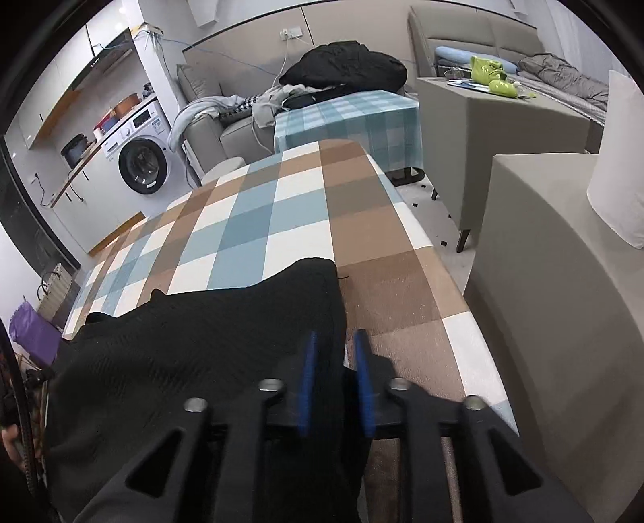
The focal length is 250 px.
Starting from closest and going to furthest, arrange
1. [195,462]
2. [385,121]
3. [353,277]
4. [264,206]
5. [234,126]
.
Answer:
[195,462]
[353,277]
[264,206]
[385,121]
[234,126]

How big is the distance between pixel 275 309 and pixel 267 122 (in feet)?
4.526

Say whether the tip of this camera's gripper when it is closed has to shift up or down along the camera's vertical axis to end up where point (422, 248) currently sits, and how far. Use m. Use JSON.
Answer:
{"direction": "up", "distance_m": 0.062}

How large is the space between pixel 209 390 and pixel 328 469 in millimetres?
94

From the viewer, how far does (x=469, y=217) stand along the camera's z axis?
23.66 inches

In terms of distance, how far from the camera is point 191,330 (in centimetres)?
17.1

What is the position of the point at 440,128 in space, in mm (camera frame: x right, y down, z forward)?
(316, -433, 559)

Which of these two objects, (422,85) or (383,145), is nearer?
(422,85)

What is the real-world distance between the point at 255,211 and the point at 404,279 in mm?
214

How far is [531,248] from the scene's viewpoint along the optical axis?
156 millimetres

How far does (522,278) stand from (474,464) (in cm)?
20.1

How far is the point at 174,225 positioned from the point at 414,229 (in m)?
0.383

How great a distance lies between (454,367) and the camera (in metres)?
0.132

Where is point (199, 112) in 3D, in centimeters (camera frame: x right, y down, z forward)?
(-80.8, -102.0, 108.5)

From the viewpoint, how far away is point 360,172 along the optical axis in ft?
0.974

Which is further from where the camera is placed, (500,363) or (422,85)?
(422,85)

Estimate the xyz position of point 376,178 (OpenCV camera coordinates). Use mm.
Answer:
(56, -123, 280)

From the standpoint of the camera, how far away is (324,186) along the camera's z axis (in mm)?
294

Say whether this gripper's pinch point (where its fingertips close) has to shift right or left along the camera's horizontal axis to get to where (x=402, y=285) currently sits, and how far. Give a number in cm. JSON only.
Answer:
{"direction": "right", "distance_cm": 5.3}

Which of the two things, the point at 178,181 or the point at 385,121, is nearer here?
the point at 385,121

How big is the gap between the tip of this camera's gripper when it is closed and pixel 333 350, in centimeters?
1.6

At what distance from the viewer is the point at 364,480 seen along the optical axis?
0.102 metres

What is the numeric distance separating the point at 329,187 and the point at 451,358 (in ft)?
0.784

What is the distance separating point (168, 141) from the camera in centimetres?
112.9

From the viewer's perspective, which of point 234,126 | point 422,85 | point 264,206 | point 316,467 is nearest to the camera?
point 316,467

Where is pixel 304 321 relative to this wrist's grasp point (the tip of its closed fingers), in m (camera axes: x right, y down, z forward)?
(-0.019, -0.008, 0.034)

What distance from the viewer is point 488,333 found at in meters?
0.269
